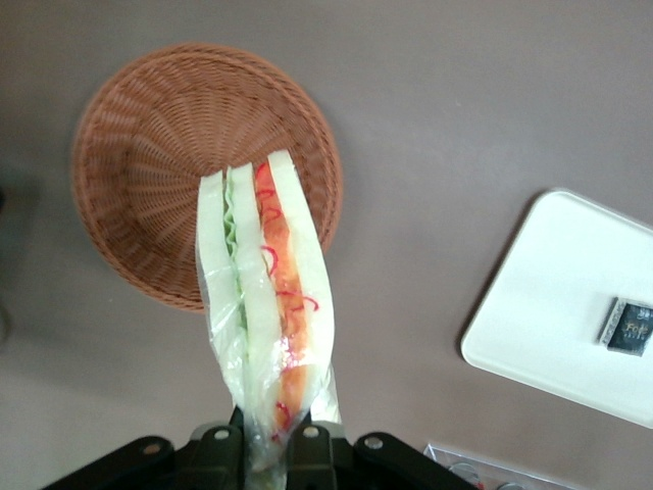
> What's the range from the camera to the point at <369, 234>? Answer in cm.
51.1 centimetres
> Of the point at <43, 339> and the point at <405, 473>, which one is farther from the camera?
the point at <43, 339>
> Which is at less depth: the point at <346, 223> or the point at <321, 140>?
the point at <321, 140>
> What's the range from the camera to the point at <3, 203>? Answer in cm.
47.6 centimetres
